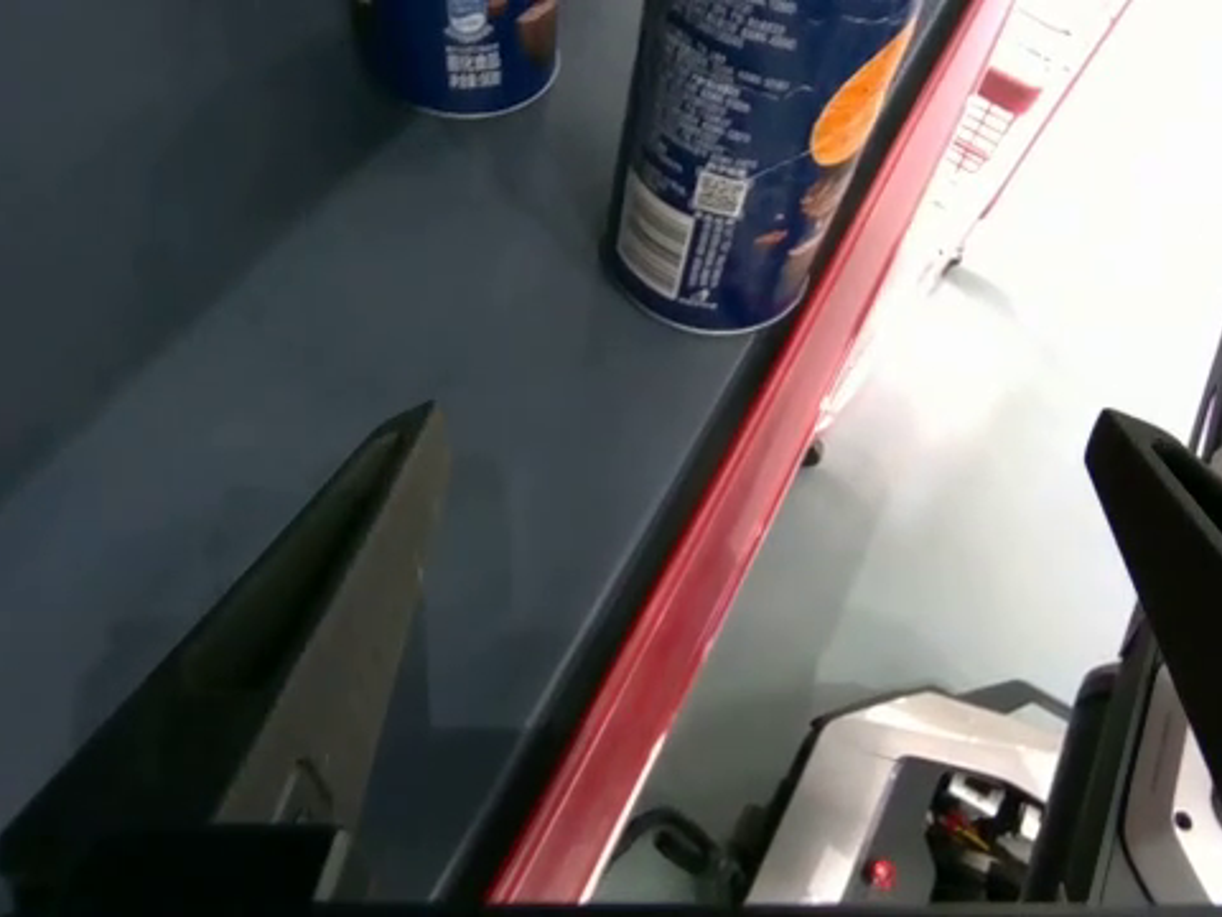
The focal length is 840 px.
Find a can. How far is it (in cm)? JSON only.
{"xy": [759, 72], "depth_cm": 18.3}
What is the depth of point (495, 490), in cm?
22.1
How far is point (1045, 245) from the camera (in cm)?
173.6
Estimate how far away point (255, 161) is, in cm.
25.8
